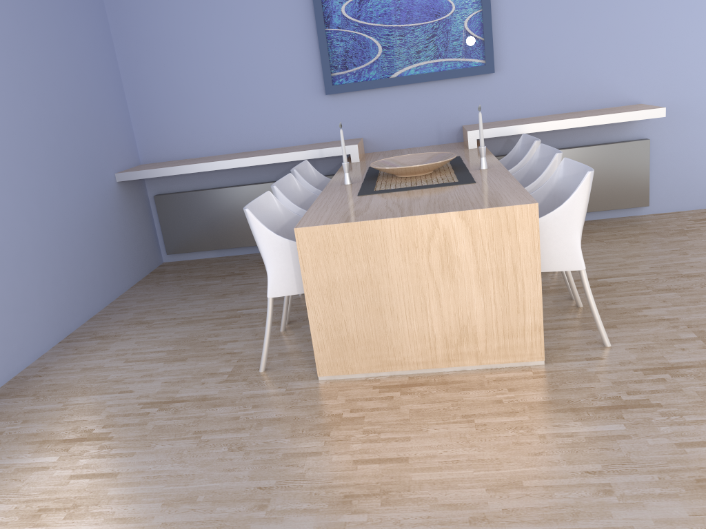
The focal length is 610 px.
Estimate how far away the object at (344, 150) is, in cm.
343.0
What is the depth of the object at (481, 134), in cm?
333.2
